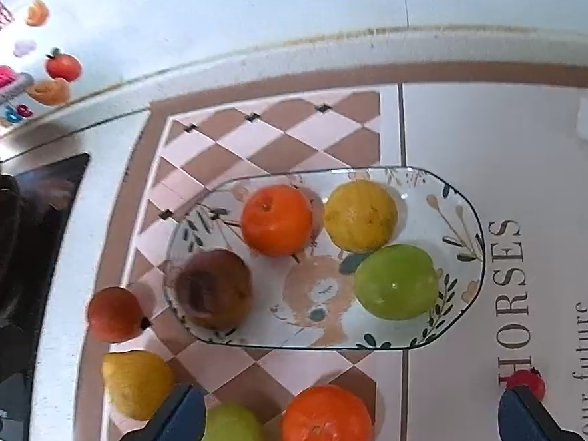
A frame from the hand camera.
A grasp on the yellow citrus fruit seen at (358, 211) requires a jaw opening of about 56 mm.
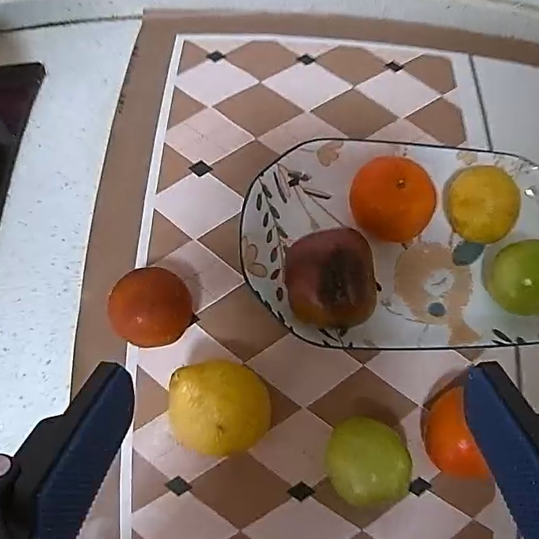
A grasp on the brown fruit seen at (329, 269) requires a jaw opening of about 52 mm.
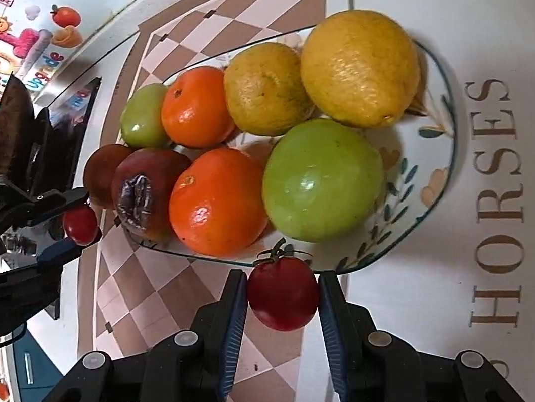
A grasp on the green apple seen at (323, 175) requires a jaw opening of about 52 mm.
